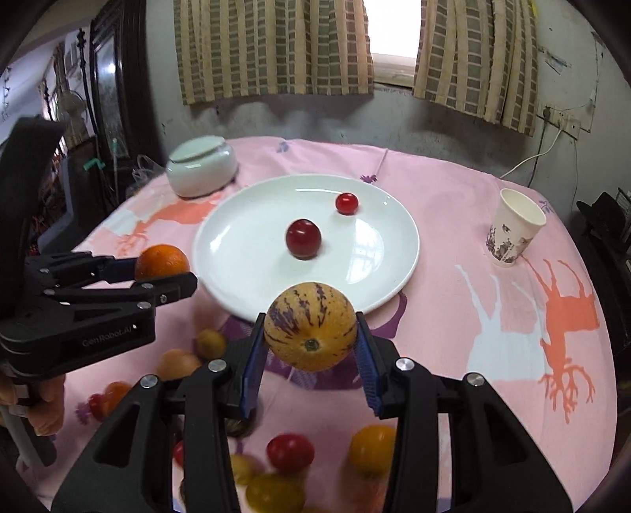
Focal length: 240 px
How far are the plate at (236, 253) and the point at (108, 295) from each other?
Options: 19.5cm | 28.7cm

19.5cm

Looking at this photo, what's the depth of the point at (108, 295)?
Options: 17.3cm | 8.6cm | 34.7cm

8.6cm

I wonder if the point at (168, 169) is further away from the camera than the plate at (236, 253).
Options: Yes | No

Yes

quick q: the point at (507, 277) under 10cm from the cam?
Options: Yes | No

No

is the point at (457, 201) nearer to camera compared to the point at (117, 370)
Options: Yes | No

No

Between the point at (457, 201) and the point at (168, 169), how far is it?
Options: 79.3cm | 50.5cm | 124.6cm

50.5cm

How far apart are the point at (117, 370) and the point at (406, 406) in real space, point to point?
Options: 13.2cm | 26.7cm

26.7cm

In this image, which is closer: the point at (214, 305) or the point at (406, 406)?
Options: the point at (406, 406) | the point at (214, 305)

the point at (406, 406)

